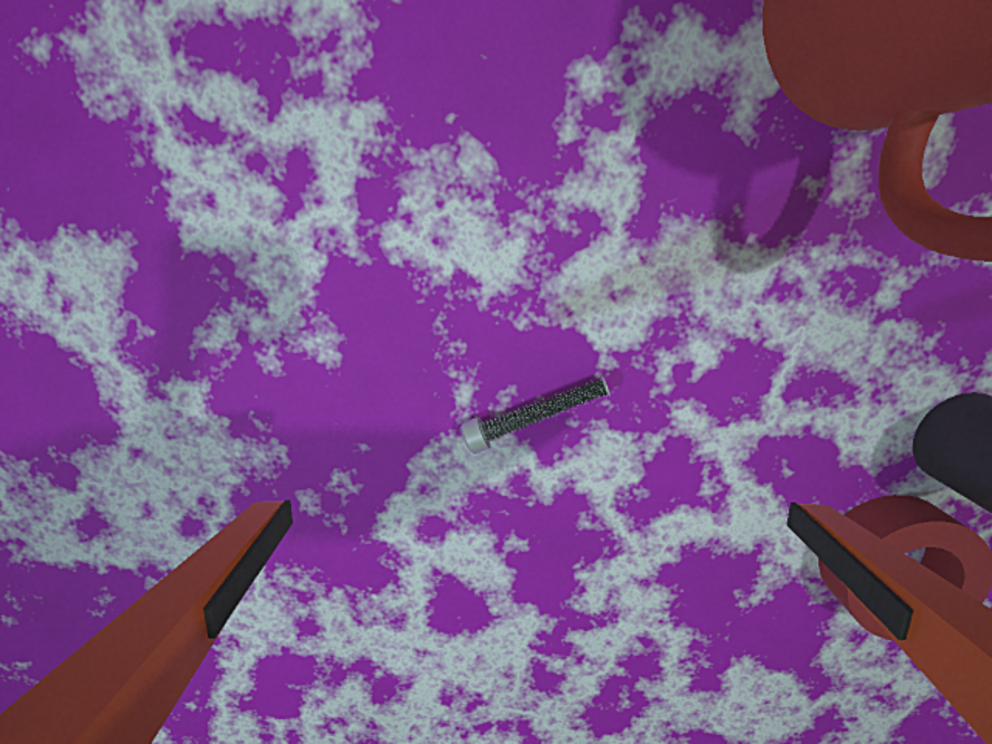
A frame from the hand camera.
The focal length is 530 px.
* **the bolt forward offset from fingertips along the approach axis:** 8.3 cm
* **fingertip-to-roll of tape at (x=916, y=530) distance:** 16.9 cm
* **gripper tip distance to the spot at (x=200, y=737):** 24.8 cm
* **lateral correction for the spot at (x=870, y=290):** Right
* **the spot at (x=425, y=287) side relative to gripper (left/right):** Left
